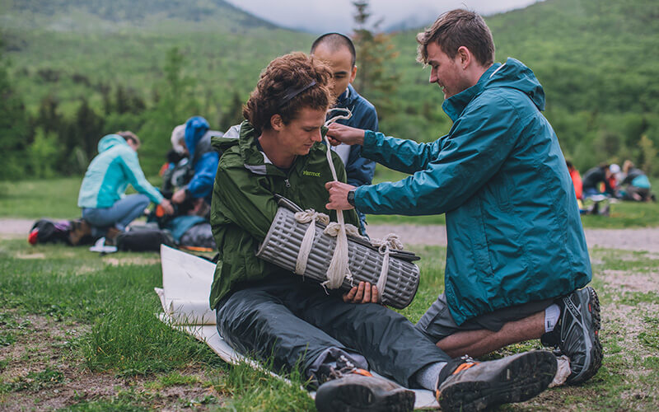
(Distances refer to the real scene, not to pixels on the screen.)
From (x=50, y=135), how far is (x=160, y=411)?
6355 cm

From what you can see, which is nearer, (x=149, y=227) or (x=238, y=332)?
(x=238, y=332)

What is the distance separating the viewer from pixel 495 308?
330 cm

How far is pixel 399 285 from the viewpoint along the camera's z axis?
3.64 meters

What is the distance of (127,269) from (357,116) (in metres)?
3.48

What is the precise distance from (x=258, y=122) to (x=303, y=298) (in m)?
1.18

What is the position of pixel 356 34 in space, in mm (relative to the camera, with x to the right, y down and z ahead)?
(2159, -13850, 46594)

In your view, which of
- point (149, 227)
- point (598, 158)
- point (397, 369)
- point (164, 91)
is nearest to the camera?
point (397, 369)

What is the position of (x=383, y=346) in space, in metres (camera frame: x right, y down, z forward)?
(0.31, 0.80, 3.28)

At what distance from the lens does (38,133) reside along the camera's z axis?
58062 mm

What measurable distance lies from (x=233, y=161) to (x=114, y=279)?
3.03 meters

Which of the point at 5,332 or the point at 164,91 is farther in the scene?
the point at 164,91

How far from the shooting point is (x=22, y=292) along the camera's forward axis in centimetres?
532

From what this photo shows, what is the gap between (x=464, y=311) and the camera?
3398 mm

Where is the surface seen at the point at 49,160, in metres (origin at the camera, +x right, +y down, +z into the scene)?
(-26.71, -4.35, 55.03)

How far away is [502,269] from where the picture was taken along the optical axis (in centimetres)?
323

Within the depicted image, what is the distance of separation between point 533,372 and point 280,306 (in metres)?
1.49

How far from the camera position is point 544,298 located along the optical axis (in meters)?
3.25

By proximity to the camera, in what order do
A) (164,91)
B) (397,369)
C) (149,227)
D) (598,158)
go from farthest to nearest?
1. (598,158)
2. (164,91)
3. (149,227)
4. (397,369)

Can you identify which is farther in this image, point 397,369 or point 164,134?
point 164,134

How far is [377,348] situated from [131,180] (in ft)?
25.4

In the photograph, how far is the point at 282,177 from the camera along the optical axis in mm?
3760

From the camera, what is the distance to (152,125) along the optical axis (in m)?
34.0
